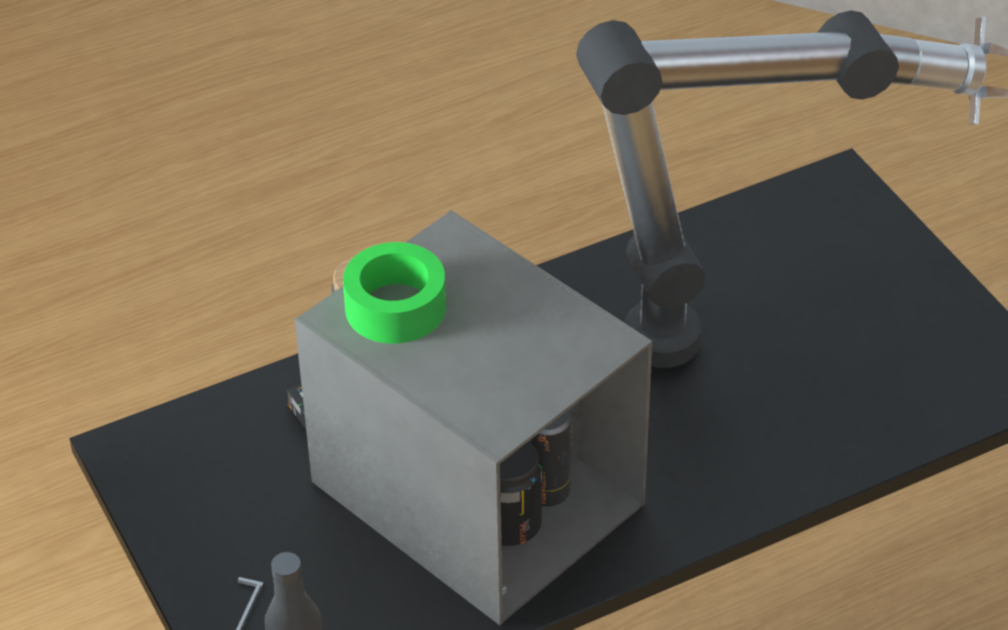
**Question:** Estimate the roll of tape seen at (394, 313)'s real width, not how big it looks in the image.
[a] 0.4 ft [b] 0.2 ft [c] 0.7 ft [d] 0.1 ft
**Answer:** a

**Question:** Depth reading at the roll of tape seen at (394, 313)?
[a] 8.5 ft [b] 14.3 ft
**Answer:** a

